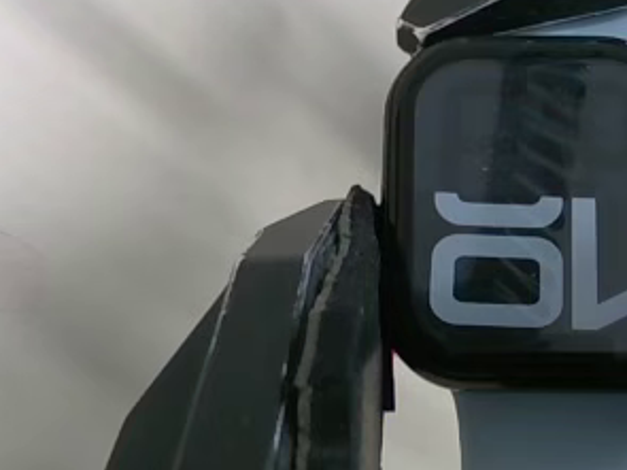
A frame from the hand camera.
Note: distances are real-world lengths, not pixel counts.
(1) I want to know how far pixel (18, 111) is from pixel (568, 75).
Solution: 8.0 cm.
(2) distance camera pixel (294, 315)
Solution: 7.0 cm.
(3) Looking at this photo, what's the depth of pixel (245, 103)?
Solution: 17.2 cm.
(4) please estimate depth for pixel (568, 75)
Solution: 9.0 cm.
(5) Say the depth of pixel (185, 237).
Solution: 14.5 cm.
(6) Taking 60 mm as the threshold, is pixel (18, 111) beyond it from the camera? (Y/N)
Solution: Y.
